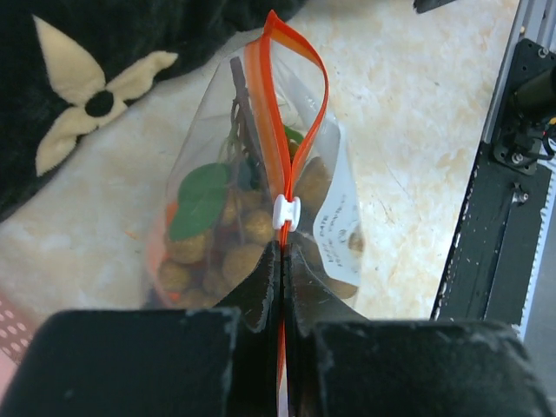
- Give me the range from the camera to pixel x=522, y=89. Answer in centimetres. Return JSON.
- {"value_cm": 44.8}
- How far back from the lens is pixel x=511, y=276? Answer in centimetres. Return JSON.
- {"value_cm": 43.2}
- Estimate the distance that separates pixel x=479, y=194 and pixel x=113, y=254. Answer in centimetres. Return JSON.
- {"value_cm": 44.6}
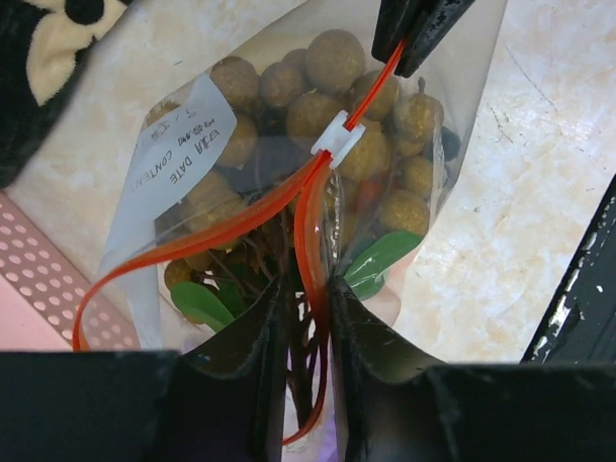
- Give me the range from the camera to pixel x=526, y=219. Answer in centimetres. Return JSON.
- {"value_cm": 31.6}
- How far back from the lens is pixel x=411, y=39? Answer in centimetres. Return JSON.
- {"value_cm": 10.1}
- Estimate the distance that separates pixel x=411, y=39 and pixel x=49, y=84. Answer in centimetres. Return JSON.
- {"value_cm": 31.5}
